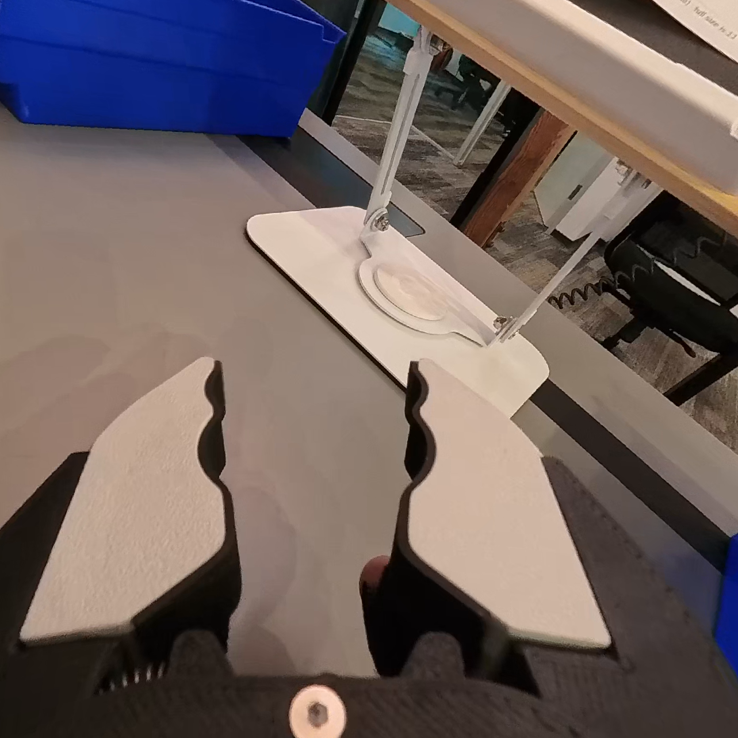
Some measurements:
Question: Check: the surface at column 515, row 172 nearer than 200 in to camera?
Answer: Yes

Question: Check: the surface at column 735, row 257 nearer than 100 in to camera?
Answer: Yes

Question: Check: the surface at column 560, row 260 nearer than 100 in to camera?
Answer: No

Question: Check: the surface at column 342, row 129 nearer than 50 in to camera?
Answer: No

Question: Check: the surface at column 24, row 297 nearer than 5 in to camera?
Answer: No

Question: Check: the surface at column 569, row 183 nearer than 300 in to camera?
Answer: Yes

